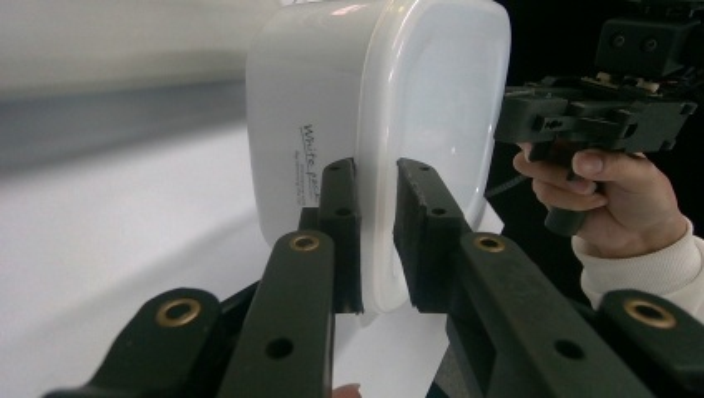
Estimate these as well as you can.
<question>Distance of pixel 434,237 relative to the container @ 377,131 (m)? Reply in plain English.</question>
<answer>About 0.043 meters, straight-line.</answer>
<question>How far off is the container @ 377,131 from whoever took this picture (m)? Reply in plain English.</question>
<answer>Looks like 0.111 meters.</answer>
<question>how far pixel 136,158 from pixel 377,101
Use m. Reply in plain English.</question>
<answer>They're about 0.182 meters apart.</answer>
